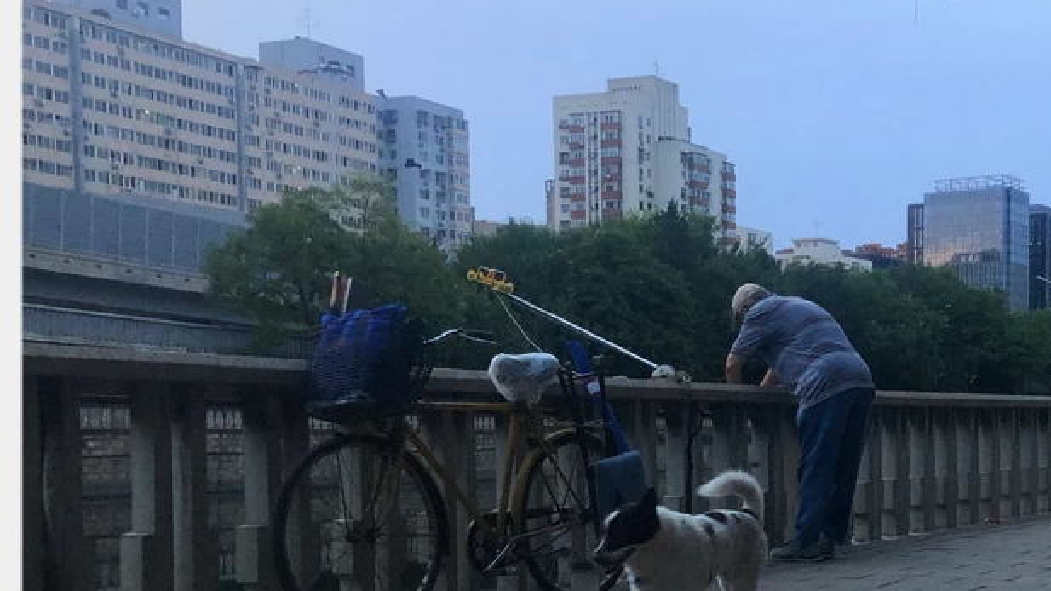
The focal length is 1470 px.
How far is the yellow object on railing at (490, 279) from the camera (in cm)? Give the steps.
Edges: (466, 271), (514, 286)
True span ≈ 25.1 cm
Apparent span = √((514 − 466)² + (286 − 271)²) = 50 px
Distance = focal length × true span ÷ apparent span = 1470 × 25.1 ÷ 50 = 737.9 cm
